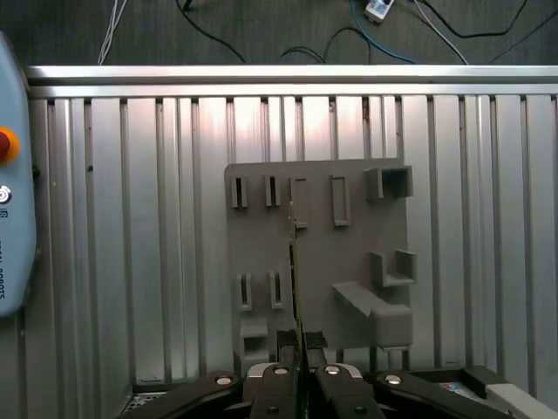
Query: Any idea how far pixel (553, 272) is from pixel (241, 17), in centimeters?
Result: Looks like 121.2 cm.
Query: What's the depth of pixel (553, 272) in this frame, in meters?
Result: Approximately 0.419 m.
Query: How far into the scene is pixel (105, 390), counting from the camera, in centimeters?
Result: About 38.4 cm from the camera.
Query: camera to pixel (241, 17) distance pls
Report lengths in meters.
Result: 1.224 m or so.
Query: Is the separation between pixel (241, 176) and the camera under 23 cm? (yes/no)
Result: No.
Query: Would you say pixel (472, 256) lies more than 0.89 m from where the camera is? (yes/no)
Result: No.
